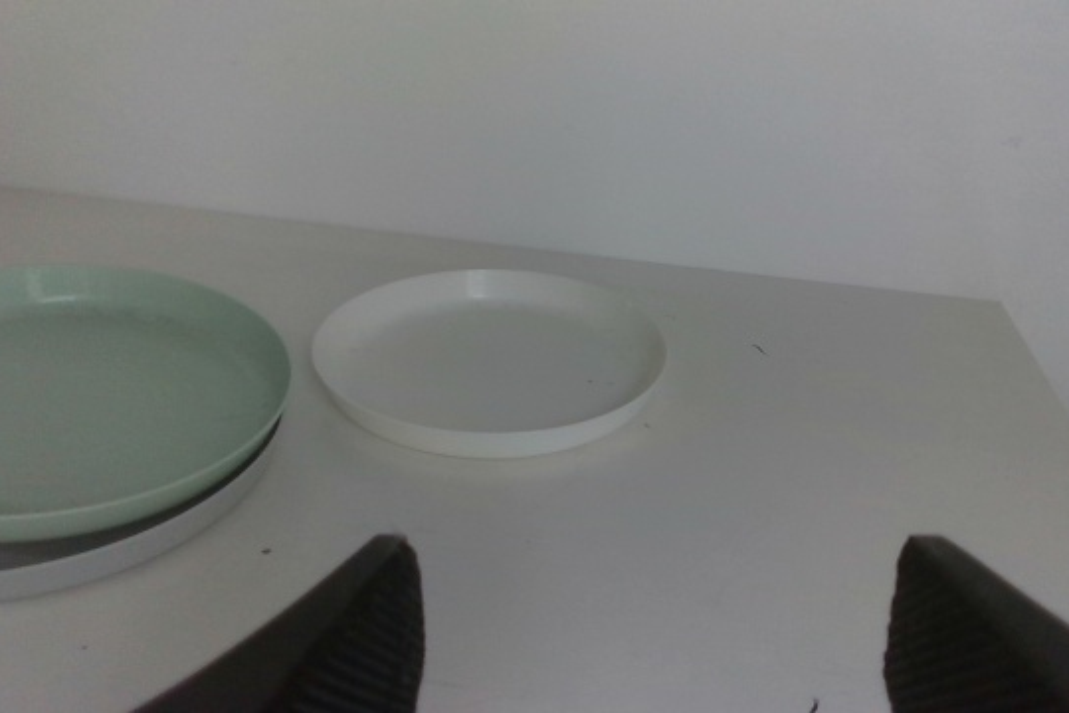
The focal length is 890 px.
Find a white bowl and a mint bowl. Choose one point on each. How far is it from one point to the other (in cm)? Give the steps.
White bowl: at (487, 361), depth ≈ 49.5 cm
Mint bowl: at (101, 387), depth ≈ 44.1 cm
Gap in the image plane ≈ 18.2 cm
Depth gap = 49.5 - 44.1 = 5.4 cm
Total distance = sqrt(gap in the image plane^2 + depth gap^2) = sqrt(18.2^2 + 5.4^2) = 19.0 cm
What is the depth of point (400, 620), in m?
0.105
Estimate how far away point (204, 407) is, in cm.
43.5
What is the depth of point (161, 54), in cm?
61.7
